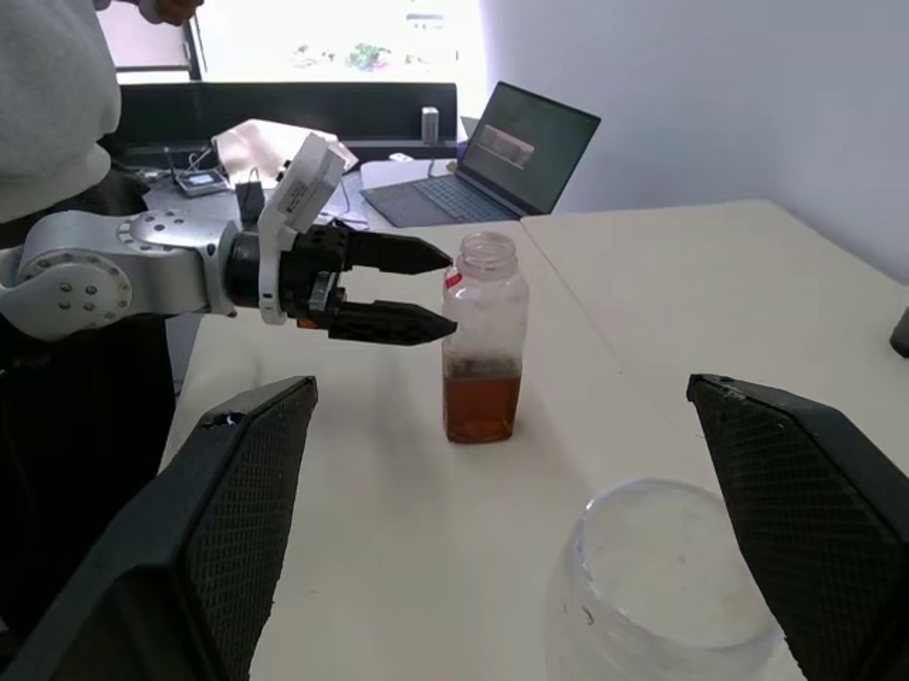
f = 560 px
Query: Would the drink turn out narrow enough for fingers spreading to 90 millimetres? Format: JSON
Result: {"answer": true}
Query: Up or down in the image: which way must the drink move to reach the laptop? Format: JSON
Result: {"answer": "up"}
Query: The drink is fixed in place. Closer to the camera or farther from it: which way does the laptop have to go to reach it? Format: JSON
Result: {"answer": "closer"}
